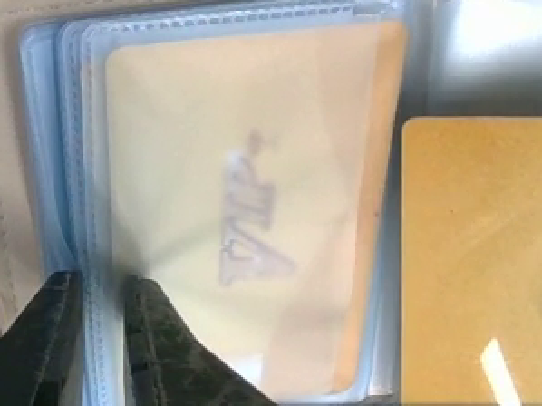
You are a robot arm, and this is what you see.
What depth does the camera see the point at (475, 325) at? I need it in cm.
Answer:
The point at (475, 325) appears at a camera distance of 16.6cm.
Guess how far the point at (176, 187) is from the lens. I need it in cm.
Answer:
The range from the camera to the point at (176, 187) is 14.1cm.
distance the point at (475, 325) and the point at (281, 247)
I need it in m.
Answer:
Measured point to point, the point at (475, 325) and the point at (281, 247) are 0.043m apart.
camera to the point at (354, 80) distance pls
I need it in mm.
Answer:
Along the camera's viewing axis, the point at (354, 80) is 145mm out.
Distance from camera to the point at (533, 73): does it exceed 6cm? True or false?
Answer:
true
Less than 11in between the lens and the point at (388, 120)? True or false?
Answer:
true
